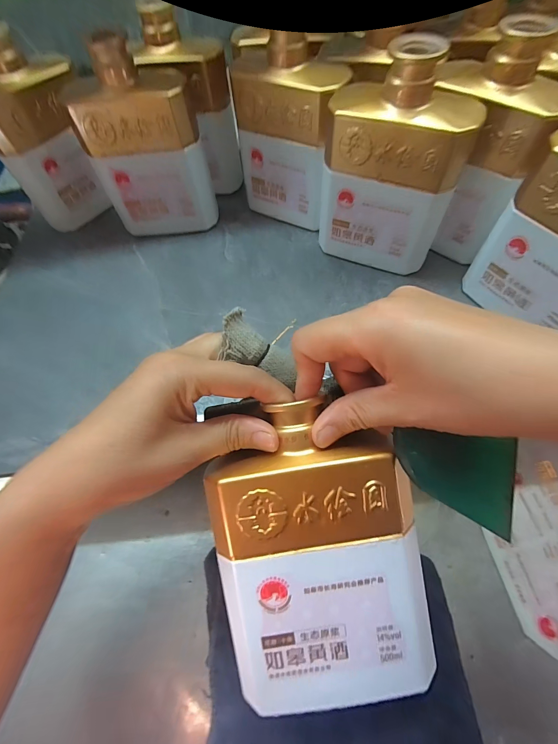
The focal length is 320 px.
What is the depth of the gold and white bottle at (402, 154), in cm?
28.3
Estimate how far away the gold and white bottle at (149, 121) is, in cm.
33.3
